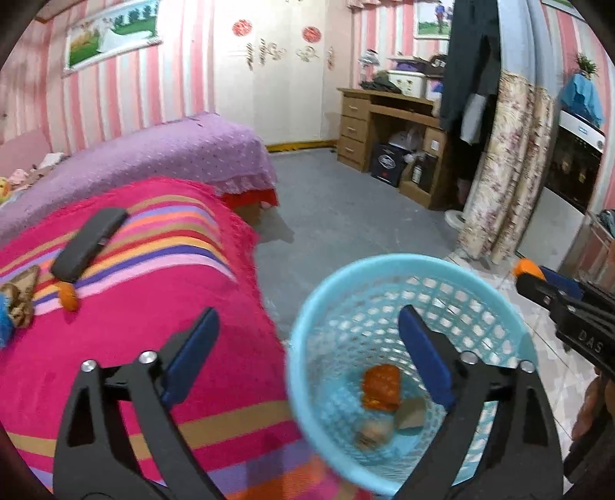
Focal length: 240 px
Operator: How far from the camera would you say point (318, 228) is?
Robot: 1241 mm.
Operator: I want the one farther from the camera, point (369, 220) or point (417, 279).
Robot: Point (369, 220).
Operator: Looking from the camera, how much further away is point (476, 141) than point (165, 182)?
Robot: 586 mm.
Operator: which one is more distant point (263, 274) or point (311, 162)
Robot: Point (311, 162).
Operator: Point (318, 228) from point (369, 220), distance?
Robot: 317 mm.
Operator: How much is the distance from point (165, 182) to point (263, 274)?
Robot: 618 mm.
